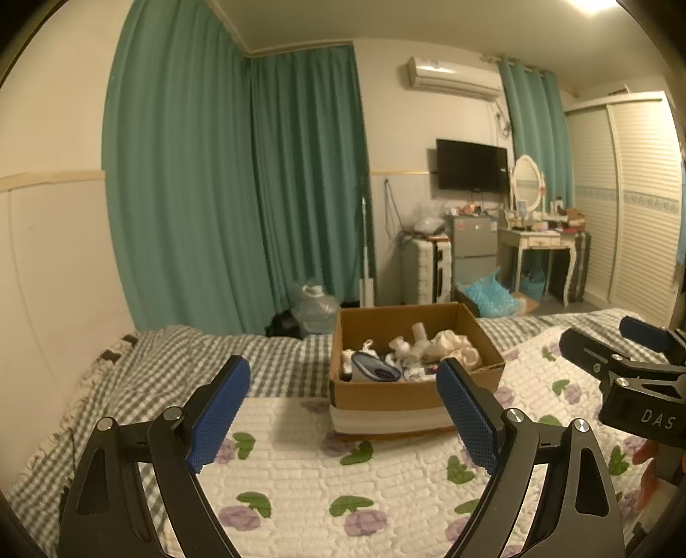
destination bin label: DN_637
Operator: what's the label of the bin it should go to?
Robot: DN_637
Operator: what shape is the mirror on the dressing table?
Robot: The mirror is oval.
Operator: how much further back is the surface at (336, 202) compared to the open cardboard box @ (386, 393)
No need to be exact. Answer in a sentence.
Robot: The range offset of the surface at (336, 202) beyond the open cardboard box @ (386, 393) is 1.7 metres.
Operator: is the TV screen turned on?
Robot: No, it's off.
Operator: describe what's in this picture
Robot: A bedroom seen from a gripper camera, with an open box of assorted items on a bed with a floral quilt, green curtains, a wall-mounted screen, an air conditioner and a dressing table behind, and another gripper at the right edge.
